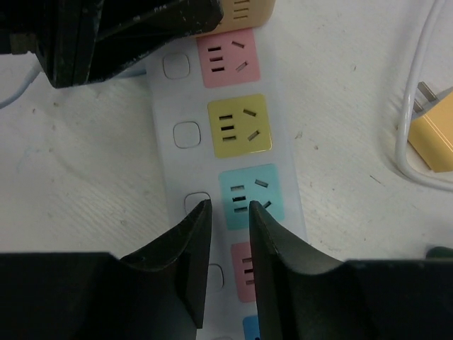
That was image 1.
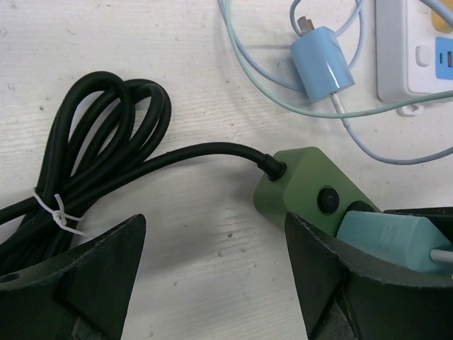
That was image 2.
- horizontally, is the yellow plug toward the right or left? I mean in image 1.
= right
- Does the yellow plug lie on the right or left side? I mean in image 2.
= right
